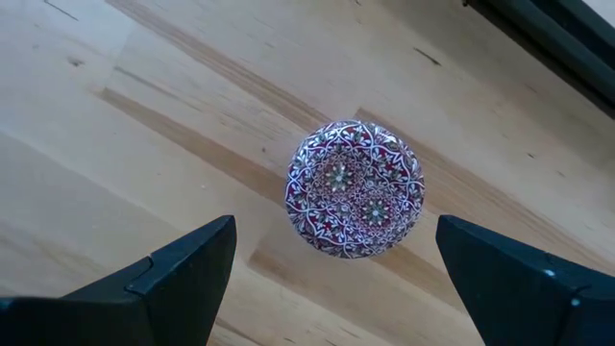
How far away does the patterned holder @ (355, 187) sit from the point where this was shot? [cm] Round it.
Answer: Roughly 13 cm.
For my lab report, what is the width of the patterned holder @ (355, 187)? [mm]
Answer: Roughly 61 mm.
